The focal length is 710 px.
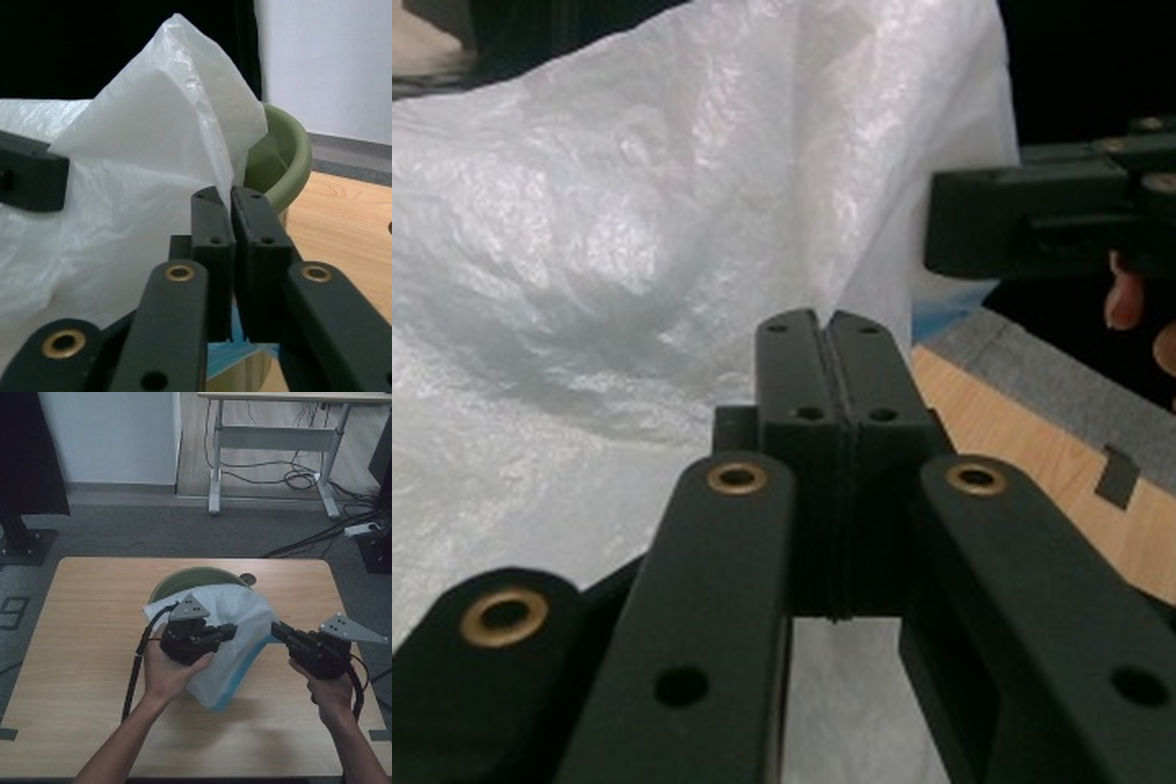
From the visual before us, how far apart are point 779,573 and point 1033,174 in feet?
0.405

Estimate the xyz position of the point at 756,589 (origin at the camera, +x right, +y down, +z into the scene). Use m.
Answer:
(-0.002, 0.017, 0.060)

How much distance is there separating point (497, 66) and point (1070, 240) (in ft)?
6.247

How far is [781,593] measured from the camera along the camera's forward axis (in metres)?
0.061

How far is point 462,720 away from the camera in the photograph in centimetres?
4.8

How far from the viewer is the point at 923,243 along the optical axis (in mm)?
163

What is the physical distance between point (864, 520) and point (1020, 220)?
94mm

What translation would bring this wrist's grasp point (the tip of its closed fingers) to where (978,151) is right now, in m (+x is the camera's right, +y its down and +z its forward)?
(0.040, -0.048, 0.049)

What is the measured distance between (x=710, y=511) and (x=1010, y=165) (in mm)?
124

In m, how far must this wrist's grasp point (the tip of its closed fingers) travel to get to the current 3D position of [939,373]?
0.376

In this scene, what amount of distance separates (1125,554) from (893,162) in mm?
331

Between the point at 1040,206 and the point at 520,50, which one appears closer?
the point at 1040,206

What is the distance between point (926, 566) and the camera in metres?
0.080

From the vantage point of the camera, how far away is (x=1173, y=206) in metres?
0.148

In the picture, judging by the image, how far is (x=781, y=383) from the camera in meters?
0.098

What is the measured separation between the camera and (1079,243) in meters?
0.155

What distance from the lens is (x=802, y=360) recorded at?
0.343ft

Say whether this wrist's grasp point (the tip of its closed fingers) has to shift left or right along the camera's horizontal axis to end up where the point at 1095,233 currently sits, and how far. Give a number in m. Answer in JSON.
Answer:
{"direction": "right", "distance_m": 0.064}

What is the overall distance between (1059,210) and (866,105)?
0.165 ft

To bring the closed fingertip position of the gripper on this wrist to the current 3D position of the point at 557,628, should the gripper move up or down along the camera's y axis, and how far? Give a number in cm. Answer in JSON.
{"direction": "down", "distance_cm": 2.4}

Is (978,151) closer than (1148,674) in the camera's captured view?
No

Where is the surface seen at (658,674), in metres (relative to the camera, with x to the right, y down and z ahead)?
(-0.009, 0.021, 0.052)

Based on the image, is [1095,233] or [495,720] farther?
[1095,233]

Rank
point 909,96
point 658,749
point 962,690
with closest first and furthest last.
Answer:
point 658,749, point 962,690, point 909,96

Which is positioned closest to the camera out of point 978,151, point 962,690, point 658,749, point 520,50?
point 658,749

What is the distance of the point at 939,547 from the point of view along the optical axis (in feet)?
0.234

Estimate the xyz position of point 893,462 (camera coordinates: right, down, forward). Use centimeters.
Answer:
(1.3, 0.9, 8.7)
